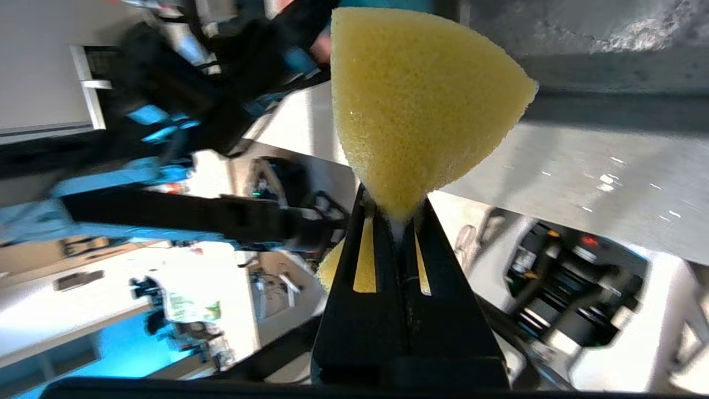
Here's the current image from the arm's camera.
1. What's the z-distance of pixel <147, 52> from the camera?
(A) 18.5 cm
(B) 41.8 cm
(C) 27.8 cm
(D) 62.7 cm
C
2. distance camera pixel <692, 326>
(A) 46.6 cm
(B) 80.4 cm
B
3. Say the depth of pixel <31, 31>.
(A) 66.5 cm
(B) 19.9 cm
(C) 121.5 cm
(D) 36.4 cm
C
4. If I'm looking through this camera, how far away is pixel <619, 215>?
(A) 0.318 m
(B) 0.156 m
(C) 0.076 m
A
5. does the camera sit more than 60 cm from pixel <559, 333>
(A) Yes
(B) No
A
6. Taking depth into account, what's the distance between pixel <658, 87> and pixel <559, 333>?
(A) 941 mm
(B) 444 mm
A
